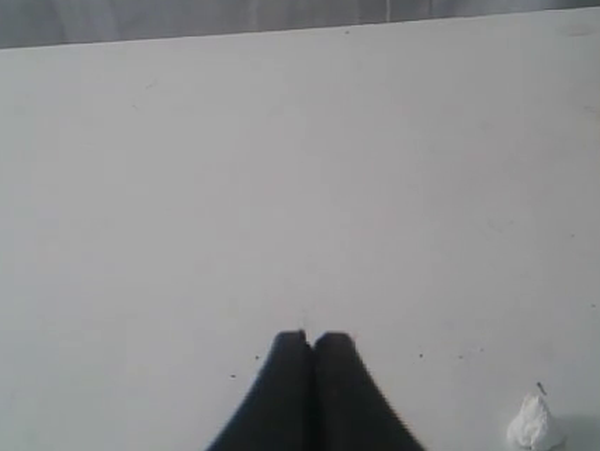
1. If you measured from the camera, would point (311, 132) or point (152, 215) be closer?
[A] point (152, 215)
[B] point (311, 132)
A
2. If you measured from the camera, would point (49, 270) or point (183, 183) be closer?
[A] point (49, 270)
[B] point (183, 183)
A
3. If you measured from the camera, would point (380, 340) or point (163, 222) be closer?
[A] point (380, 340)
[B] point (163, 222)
A
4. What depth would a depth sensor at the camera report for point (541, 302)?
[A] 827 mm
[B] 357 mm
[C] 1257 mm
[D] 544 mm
B
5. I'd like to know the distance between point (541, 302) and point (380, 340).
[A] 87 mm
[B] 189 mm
A
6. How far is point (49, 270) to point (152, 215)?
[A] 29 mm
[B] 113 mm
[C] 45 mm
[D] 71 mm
D
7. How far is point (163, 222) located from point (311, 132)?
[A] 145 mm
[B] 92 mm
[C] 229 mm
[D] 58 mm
A
